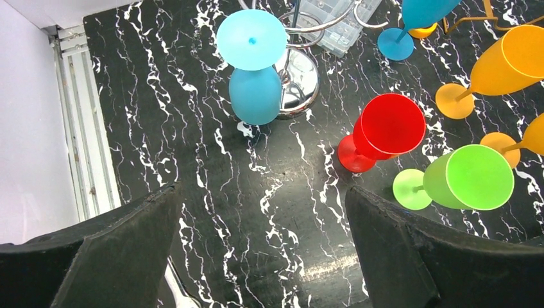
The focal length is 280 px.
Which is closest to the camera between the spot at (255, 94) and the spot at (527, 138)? The spot at (255, 94)
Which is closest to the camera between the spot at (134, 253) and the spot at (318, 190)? The spot at (134, 253)
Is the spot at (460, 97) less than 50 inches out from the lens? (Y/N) Y
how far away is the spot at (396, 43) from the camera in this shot 22.2 inches
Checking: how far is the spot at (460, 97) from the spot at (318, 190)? 12.8 inches
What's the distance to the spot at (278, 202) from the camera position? 19.7 inches
